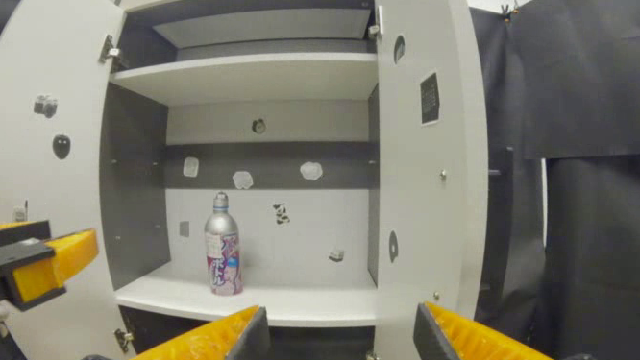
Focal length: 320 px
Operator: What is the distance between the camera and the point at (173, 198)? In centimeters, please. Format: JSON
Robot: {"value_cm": 65.4}
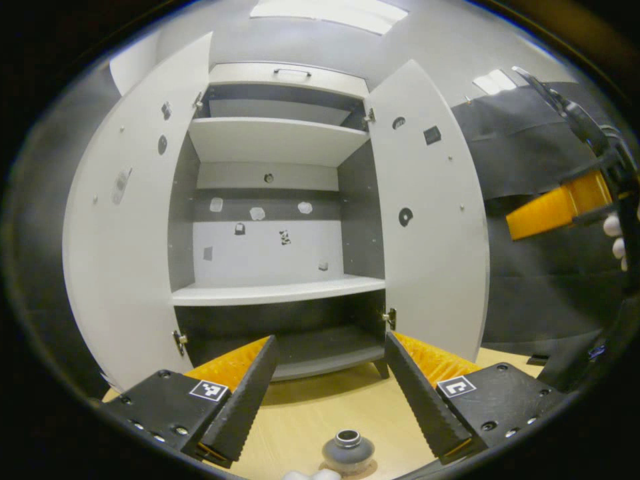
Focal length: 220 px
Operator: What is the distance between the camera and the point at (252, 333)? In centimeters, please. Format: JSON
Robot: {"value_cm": 56.5}
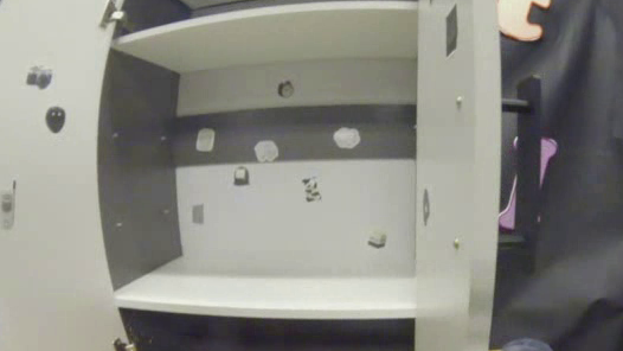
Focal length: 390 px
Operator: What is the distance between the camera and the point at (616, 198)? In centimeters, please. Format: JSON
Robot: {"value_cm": 80.8}
